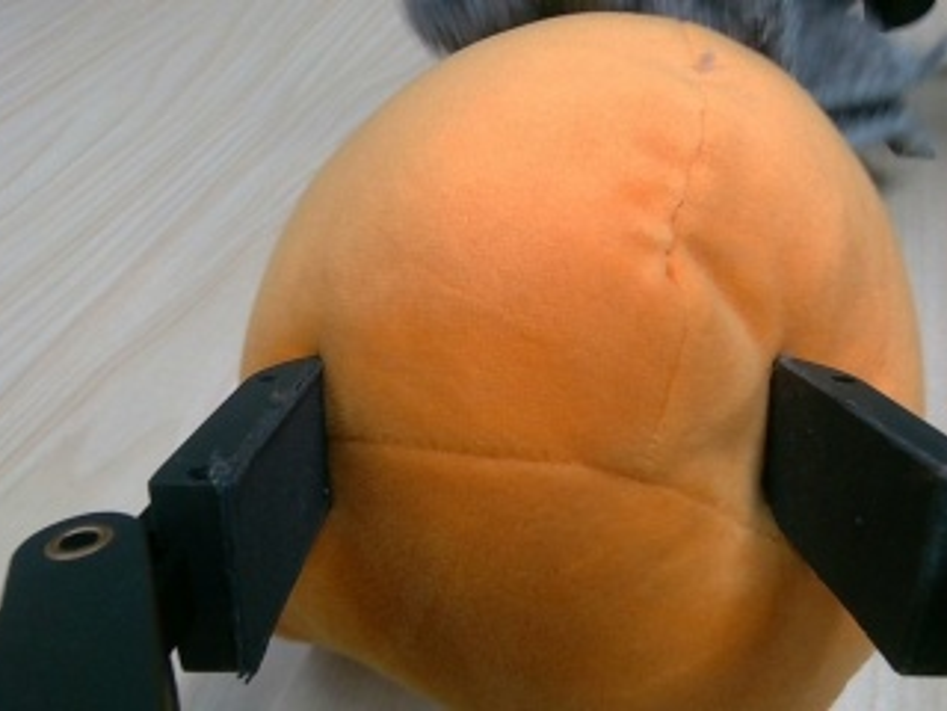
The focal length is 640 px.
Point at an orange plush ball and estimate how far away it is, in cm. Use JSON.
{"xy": [590, 229], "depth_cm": 8.0}
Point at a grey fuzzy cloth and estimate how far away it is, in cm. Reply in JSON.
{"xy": [830, 45], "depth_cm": 17.5}
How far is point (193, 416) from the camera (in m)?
0.18
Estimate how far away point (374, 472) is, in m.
0.09
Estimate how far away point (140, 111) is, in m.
0.28
